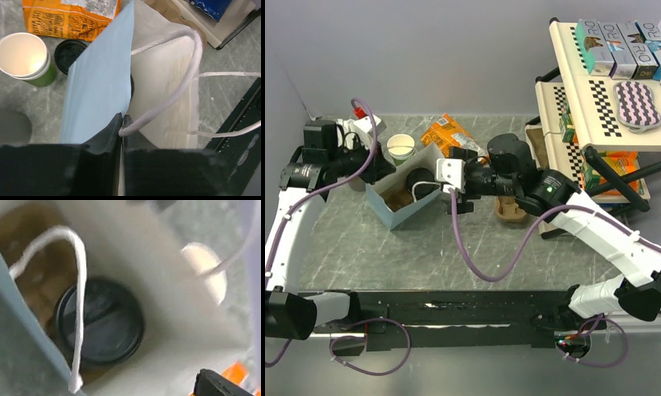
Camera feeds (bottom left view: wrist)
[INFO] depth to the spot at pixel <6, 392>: 18 inches
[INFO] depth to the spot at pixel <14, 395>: 18 inches
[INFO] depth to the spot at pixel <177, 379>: 12 inches
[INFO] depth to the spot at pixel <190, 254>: 20 inches
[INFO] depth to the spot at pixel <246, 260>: 32 inches
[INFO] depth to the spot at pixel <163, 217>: 27 inches
